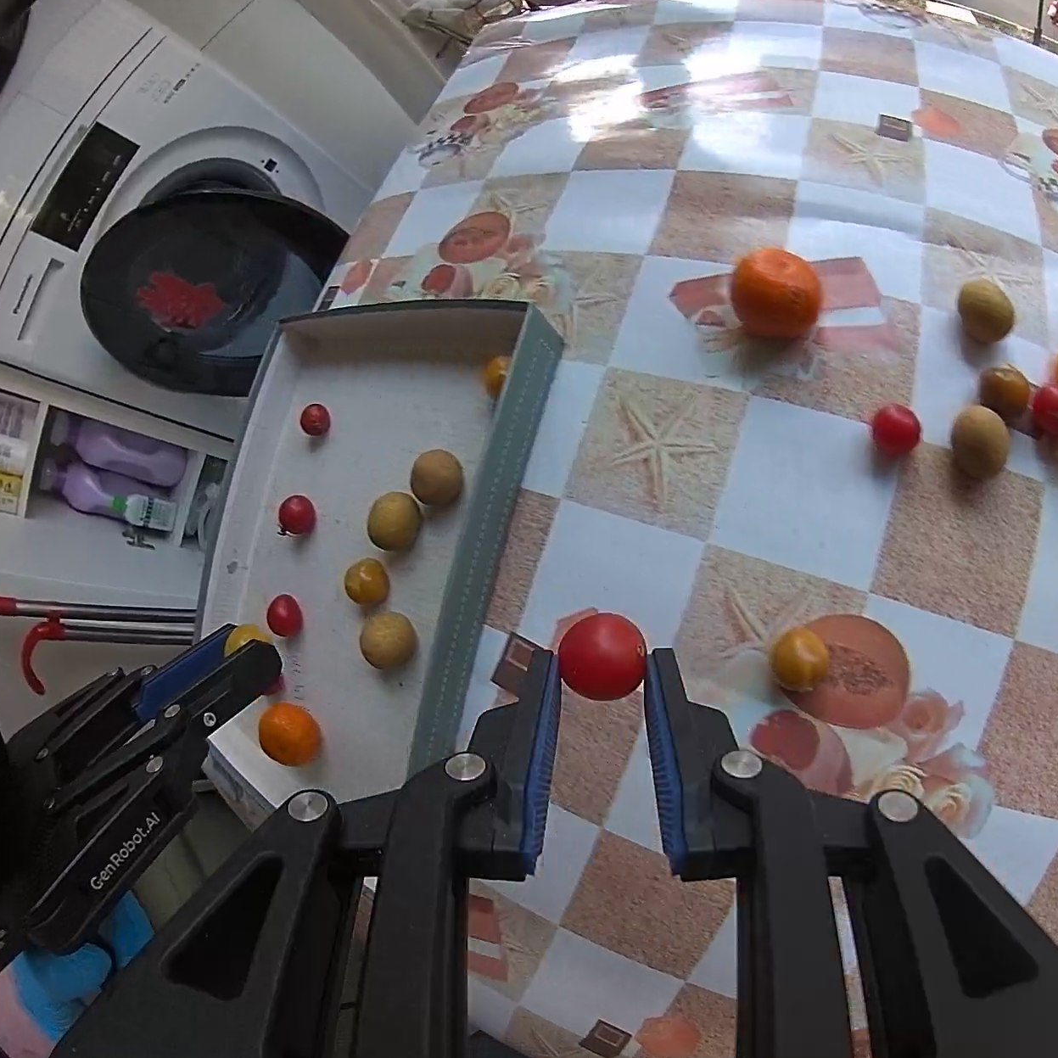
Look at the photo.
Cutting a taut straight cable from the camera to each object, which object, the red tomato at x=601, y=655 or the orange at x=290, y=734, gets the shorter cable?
the red tomato
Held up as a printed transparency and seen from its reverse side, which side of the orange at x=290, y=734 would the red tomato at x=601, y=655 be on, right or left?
left
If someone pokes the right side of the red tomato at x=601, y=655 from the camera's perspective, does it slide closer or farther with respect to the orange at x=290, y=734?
closer
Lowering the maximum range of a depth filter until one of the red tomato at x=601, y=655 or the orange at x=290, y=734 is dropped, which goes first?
the orange
